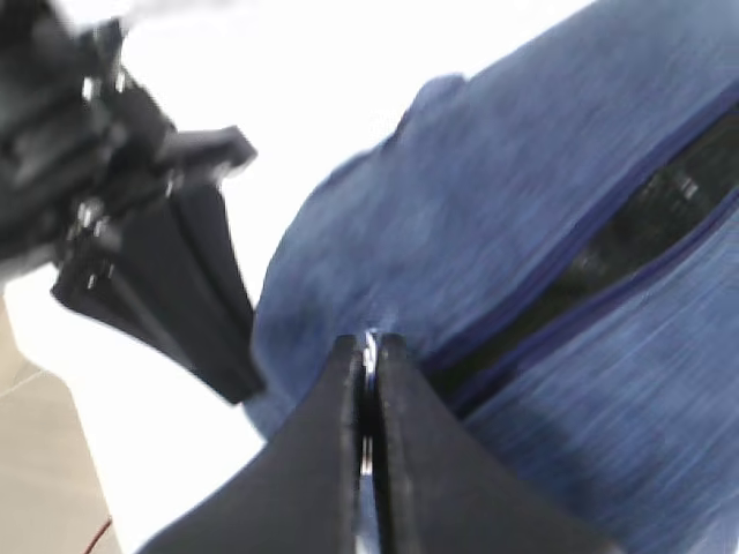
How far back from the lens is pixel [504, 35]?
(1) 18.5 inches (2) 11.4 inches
(1)
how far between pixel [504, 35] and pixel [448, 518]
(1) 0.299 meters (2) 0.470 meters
(2)
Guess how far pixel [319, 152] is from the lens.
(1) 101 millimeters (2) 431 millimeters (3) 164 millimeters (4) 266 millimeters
(2)
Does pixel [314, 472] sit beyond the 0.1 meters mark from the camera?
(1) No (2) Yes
(1)
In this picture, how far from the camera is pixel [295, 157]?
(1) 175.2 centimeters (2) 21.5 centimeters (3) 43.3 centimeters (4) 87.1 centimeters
(3)
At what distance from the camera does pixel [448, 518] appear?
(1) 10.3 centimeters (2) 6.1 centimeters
(2)
